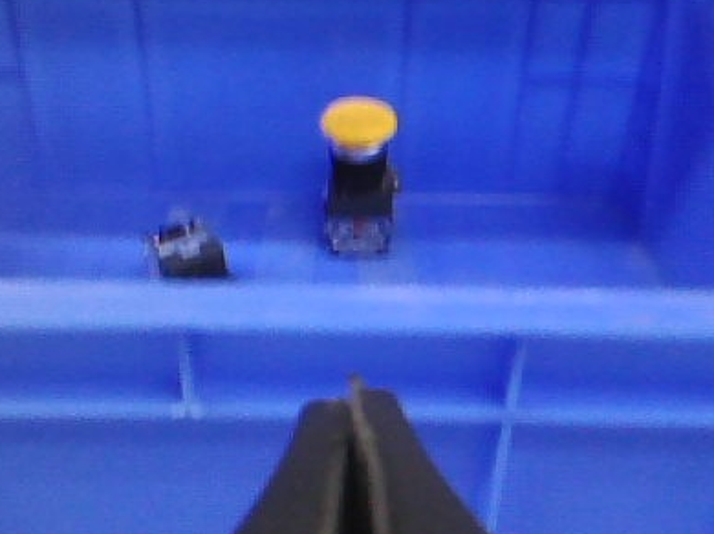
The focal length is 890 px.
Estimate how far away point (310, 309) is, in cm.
17.2
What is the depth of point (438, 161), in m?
0.469
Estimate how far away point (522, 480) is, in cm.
19.7
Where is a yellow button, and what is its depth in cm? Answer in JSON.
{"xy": [357, 123], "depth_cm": 41.4}
